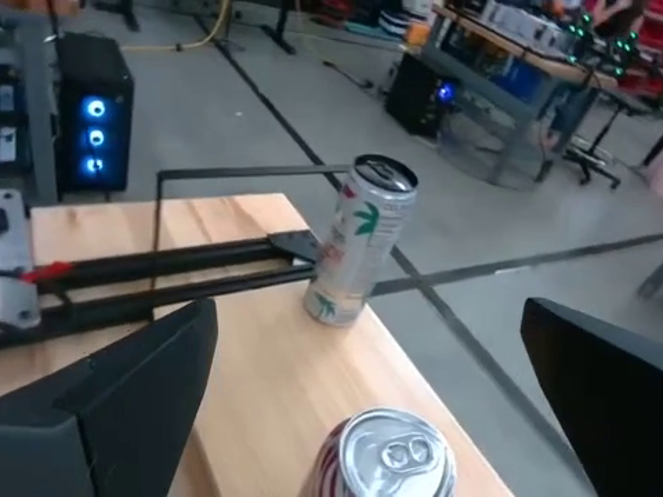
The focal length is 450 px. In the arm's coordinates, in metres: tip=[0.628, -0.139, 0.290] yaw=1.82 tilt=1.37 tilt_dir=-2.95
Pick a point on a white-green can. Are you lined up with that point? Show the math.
White-green can: pixel (361, 240)
Spot straight below the gripper: below the picture
Error right in the picture ≈ 0.038 m
Error up in the picture ≈ 0.222 m
Picture right, in the arm's axes = (cos(yaw), sin(yaw)) = (cos(1.82), sin(1.82)) = (-0.247, 0.969)
Picture up, in the arm's axes = (-sin(yaw), cos(yaw)) = (-0.969, -0.247)
Move = error right × picture right + error up × picture up = 0.038 × (-0.247, 0.969) + 0.222 × (-0.969, -0.247) = (-0.225, -0.018) m
Goal = tip + move = (0.628, -0.139) + (-0.225, -0.018) = (0.403, -0.157) m
Length of the move = √((-0.225)² + (-0.018)²) = 0.226 m
Lined up (within 0.02 m)? 0.226 ≥ 0.02, so no
